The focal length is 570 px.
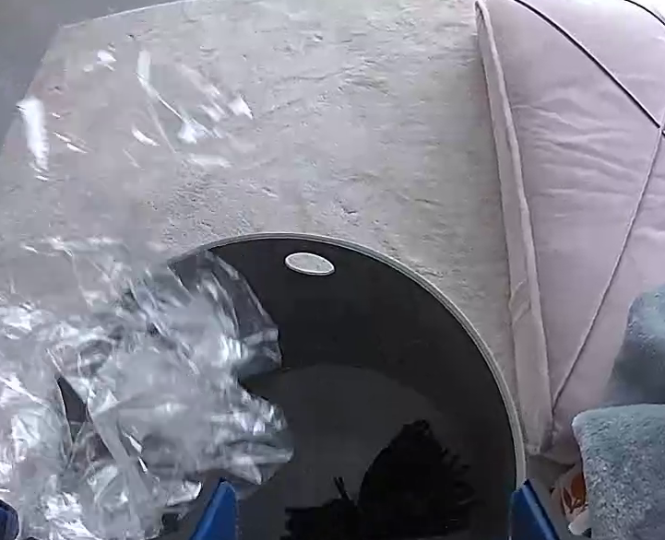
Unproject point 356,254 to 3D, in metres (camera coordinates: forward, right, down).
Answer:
(0.265, 0.011, -0.007)

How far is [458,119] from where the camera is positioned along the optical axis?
0.64m

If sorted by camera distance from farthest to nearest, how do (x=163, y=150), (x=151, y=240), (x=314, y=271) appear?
(x=163, y=150) → (x=151, y=240) → (x=314, y=271)

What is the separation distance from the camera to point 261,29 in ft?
2.49

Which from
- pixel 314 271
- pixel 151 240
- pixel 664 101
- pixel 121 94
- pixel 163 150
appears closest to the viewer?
pixel 314 271

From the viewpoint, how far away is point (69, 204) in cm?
66.6

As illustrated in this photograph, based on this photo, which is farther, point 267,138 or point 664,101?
point 267,138

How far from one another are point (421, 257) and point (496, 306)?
91mm

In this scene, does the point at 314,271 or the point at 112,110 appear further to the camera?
the point at 112,110

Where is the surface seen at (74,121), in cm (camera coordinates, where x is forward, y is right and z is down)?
(73.4, -36.8, -22.1)

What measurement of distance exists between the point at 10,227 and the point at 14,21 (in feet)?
1.85

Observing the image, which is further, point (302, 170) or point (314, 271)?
point (302, 170)

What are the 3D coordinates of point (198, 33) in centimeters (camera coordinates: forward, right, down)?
(77.8, -20.0, -35.5)

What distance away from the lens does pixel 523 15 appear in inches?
22.74

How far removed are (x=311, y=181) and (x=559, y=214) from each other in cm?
27.8

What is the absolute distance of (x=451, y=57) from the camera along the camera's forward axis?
0.69 meters

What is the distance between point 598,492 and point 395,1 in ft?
2.31

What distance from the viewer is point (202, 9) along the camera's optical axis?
31.74 inches

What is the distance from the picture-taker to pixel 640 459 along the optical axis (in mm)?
275

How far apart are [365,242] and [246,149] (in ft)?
0.64

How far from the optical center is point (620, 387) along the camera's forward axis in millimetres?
359

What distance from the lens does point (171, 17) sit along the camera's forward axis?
31.83 inches

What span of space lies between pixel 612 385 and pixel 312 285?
238mm
